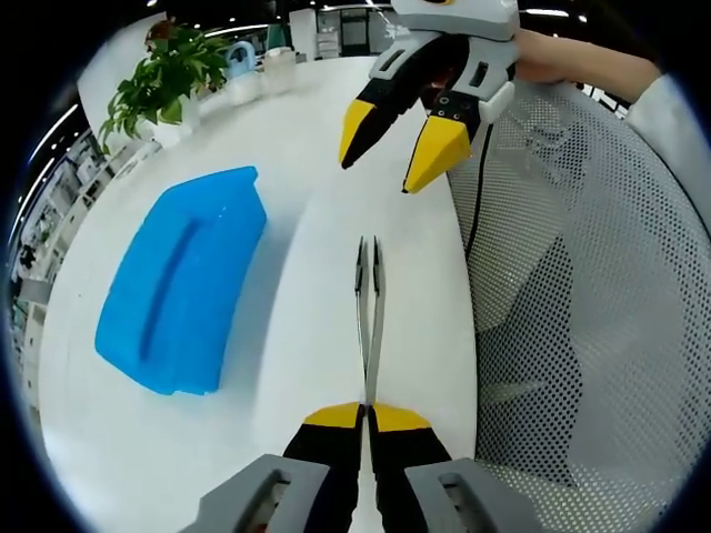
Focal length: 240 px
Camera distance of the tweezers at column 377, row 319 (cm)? About 14.9 centimeters
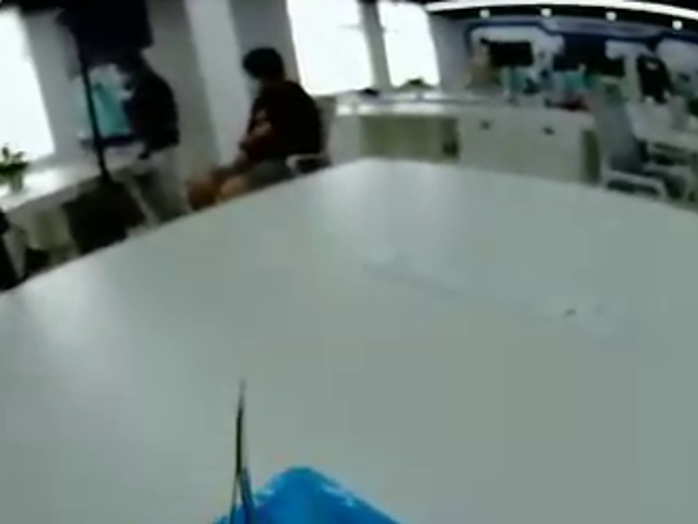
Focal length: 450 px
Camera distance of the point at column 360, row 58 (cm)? About 531.6 centimeters
